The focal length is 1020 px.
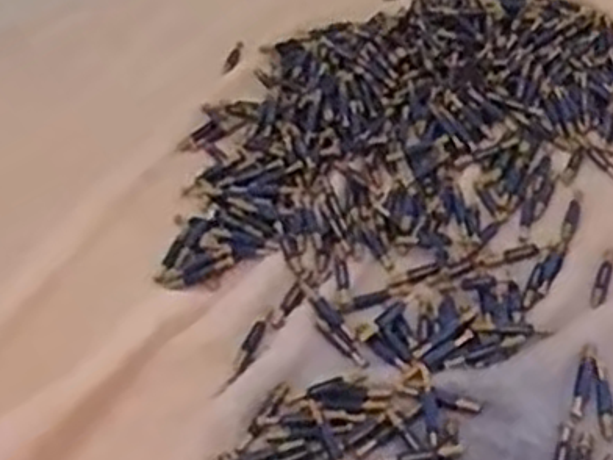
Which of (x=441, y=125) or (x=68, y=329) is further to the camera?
(x=441, y=125)

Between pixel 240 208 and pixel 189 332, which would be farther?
pixel 240 208

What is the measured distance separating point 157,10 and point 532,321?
1.400ft

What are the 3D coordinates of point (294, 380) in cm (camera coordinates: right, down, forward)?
(-0.5, 7.1, 49.8)

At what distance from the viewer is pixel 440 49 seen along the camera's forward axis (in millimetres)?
662

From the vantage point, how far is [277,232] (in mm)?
573

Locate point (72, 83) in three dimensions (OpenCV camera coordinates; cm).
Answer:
(-16.4, -10.4, 73.8)

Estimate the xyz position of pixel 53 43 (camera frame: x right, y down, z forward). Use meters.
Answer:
(-0.187, -0.140, 0.774)

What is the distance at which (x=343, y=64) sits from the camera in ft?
2.21

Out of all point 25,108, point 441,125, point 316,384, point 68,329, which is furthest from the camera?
point 25,108

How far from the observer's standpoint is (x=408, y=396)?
481 millimetres

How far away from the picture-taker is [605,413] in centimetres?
45.4

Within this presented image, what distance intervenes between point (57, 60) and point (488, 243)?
0.37m

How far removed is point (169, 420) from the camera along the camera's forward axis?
19.54 inches

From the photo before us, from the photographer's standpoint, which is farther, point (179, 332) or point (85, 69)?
point (85, 69)

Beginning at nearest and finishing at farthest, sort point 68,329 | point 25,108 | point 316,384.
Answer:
1. point 316,384
2. point 68,329
3. point 25,108

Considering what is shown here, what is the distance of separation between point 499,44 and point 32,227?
1.026ft

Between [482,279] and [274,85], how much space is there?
0.22m

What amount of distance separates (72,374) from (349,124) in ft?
0.74

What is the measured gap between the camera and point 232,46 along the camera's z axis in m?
0.73

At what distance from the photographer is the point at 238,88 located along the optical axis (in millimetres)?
684

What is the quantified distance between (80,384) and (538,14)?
38.5 centimetres

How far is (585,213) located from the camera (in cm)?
54.8
